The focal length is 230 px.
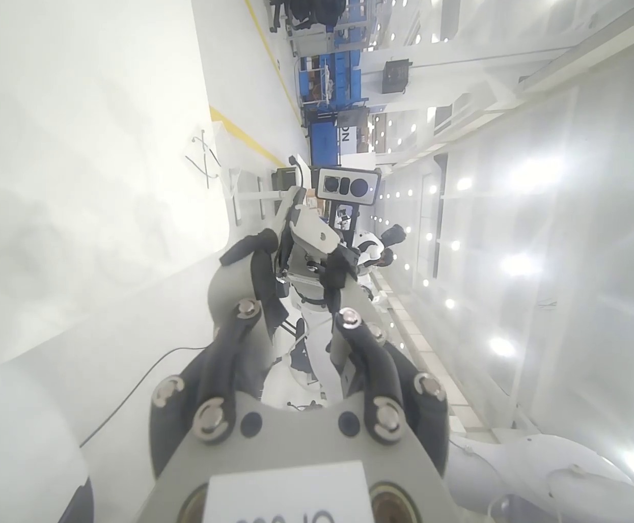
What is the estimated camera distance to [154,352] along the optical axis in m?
1.106

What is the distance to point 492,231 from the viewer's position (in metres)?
4.562

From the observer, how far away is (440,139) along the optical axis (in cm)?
567.9

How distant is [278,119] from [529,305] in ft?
16.657

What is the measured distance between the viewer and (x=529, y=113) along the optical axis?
13.170ft

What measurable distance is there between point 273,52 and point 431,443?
15.116ft

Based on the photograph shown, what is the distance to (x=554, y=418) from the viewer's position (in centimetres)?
365.2

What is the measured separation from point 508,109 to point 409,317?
5078 millimetres

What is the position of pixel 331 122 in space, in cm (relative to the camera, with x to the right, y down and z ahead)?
(35.0, -357.4, 588.3)

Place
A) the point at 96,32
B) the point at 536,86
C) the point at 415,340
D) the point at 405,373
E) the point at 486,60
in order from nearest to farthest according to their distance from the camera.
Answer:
the point at 405,373 < the point at 96,32 < the point at 536,86 < the point at 486,60 < the point at 415,340

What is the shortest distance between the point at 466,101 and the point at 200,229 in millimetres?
6844

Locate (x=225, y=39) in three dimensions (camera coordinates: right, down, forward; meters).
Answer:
(-0.812, -1.948, 1.970)

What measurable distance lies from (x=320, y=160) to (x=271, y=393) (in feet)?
18.064

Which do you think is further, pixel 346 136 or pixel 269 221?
pixel 346 136

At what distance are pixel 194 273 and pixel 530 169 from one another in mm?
5254

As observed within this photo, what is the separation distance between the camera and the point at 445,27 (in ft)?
16.371

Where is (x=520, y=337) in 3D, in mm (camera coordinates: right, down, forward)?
(3496, 1309, 4084)

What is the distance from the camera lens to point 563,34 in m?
3.933

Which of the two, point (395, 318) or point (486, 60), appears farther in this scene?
point (395, 318)

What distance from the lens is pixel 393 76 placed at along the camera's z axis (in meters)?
5.395

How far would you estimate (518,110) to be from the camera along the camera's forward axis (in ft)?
13.725

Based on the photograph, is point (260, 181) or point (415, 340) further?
point (415, 340)

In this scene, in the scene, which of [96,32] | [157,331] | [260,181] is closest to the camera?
[96,32]
